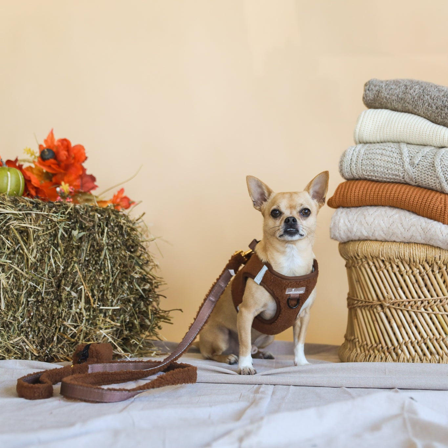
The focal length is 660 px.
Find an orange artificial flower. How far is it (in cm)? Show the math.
Pixel: (65, 163)
Opposite edges: (43, 141), (92, 190)
Size in the image = sqrt((92 - 43)^2 + (190 - 141)^2) = 69 px
True size ≈ 12.4 cm
Distance = focal length * true size / size in the image = 660 * 12.4 / 69 = 118.6 cm
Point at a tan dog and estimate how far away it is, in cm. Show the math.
Pixel: (283, 261)
Opposite edges: (233, 363), (325, 171)
Size in the image = sqrt((325 - 233)^2 + (363 - 171)^2) = 213 px
True size ≈ 34.5 cm
Distance = focal length * true size / size in the image = 660 * 34.5 / 213 = 106.9 cm
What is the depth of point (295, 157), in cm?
137.1
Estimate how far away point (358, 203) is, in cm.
106.8
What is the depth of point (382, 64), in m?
1.330
